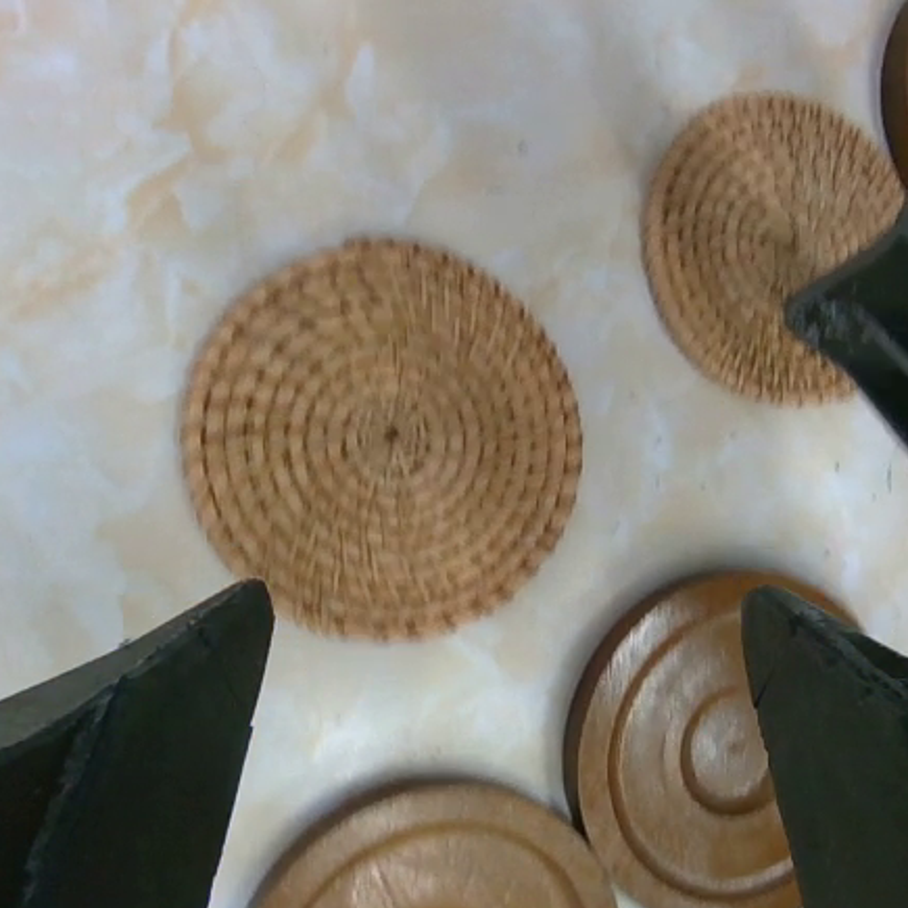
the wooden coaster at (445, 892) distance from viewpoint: 220 mm
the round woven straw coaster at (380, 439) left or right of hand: left
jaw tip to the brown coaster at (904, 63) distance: 235 mm
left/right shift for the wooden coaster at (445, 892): left by 16 mm
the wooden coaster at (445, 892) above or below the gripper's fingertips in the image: below
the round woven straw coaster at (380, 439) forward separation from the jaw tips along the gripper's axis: 71 mm
